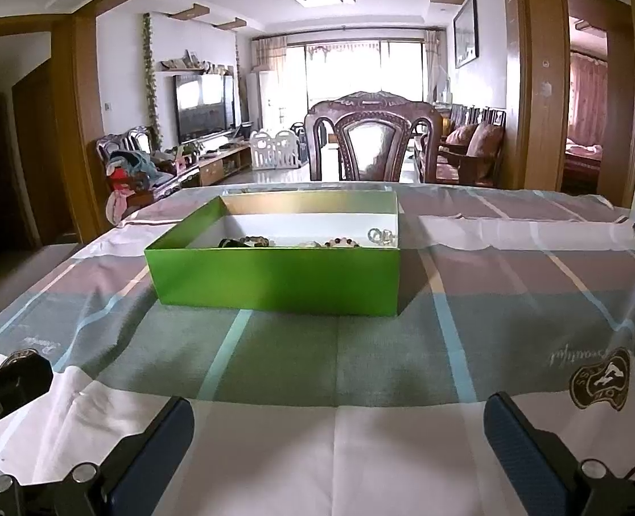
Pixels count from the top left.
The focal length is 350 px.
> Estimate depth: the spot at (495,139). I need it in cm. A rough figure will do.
about 231 cm
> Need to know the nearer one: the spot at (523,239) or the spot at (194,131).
the spot at (523,239)
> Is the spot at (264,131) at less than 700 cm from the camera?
yes
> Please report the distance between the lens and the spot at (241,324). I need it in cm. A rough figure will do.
about 34 cm
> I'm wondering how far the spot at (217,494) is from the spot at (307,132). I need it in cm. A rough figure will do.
about 110 cm
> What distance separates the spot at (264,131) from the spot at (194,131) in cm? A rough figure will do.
about 116 cm
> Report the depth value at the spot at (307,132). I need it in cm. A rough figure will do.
about 112 cm
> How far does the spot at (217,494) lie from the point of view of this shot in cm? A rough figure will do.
about 18 cm
